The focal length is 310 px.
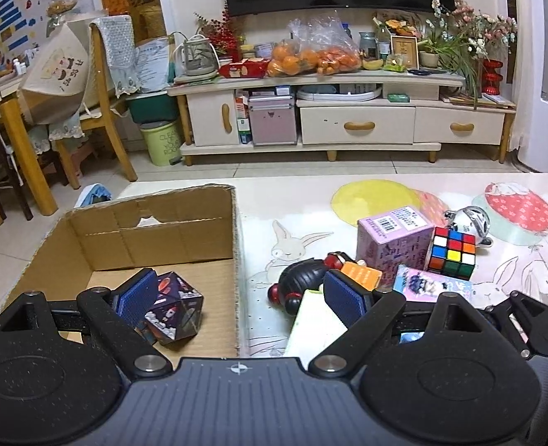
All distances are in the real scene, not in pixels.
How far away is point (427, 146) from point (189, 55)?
47.35 inches

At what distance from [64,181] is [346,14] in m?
1.811

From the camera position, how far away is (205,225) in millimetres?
326

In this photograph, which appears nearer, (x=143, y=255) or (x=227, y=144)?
(x=143, y=255)

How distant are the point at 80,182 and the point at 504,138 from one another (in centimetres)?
231.9

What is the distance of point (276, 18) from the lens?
1.293 m

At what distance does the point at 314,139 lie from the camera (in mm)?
1334

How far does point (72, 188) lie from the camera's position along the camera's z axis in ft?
4.953

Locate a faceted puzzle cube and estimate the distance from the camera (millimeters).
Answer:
(174, 311), 253 millimeters

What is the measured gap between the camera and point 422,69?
1.144 metres

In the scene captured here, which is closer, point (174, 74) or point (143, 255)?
point (143, 255)

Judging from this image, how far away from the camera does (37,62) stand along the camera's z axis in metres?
0.907

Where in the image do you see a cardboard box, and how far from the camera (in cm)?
(160, 235), 32.7 cm

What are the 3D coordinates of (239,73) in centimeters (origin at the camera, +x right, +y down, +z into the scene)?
(-14.4, -64.3, 123.4)

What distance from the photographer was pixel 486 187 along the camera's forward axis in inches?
16.54

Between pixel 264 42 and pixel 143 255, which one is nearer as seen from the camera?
pixel 143 255

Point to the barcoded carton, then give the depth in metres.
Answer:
(394, 237), 0.257 metres

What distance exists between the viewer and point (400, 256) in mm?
271

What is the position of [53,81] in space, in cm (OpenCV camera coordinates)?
(-97.0, -61.5, 101.2)

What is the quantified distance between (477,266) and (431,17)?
1442 millimetres
